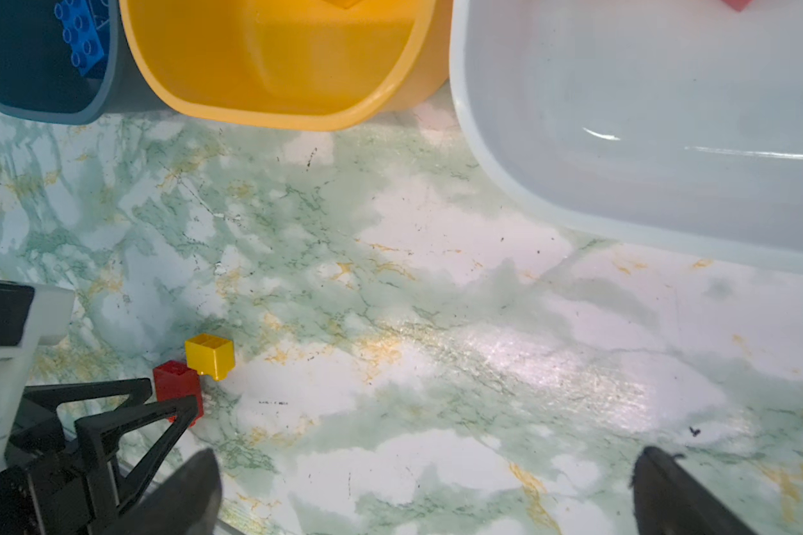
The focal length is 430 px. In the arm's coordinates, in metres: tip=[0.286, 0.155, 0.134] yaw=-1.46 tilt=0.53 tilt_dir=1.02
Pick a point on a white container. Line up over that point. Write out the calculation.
White container: at (708, 86)
Spot straight below the gripper: (527, 303)
Error right in the image ≈ 0.065 m
Error up in the image ≈ 0.088 m
Image right, in the arm's axes = (cos(yaw), sin(yaw)) = (cos(-1.46), sin(-1.46)) = (0.111, -0.994)
Image up, in the arm's axes = (-sin(yaw), cos(yaw)) = (0.994, 0.111)
Move = error right × image right + error up × image up = 0.065 × (0.111, -0.994) + 0.088 × (0.994, 0.111) = (0.095, -0.055) m
New position = tip + move = (0.286, 0.155) + (0.095, -0.055) = (0.381, 0.100) m
Length of the move = √(0.095² + (-0.055)²) = 0.110 m
Lined up before moving (within 0.02 m)? 0.110 ≥ 0.02, so no
